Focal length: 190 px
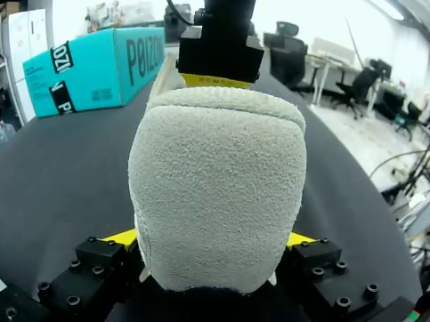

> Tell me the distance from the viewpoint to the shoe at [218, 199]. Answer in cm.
around 5.7 centimeters
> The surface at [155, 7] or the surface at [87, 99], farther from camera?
the surface at [155, 7]
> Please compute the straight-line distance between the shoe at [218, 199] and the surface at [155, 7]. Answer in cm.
around 296.7 centimeters
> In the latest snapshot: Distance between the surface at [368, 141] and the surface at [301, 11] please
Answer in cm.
around 235.5 centimeters
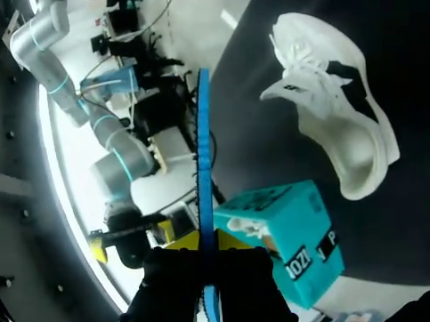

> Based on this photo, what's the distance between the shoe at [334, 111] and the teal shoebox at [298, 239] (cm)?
around 26.6 centimeters
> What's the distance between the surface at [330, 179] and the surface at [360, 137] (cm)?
around 18.5 centimeters
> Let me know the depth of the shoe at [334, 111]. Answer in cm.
around 17.0 centimeters
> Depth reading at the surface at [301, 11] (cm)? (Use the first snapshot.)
around 216.8 centimeters
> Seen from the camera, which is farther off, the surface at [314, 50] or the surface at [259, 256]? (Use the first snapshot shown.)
the surface at [314, 50]
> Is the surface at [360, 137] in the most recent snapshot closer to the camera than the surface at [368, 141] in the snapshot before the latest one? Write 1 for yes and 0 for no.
1
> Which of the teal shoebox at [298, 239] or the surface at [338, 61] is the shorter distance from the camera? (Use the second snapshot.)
the surface at [338, 61]
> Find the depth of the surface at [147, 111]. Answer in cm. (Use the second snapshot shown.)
around 196.9 centimeters
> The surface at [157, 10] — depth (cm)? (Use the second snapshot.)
around 223.9 centimeters
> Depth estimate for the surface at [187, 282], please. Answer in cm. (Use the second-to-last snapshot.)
around 6.4 centimeters
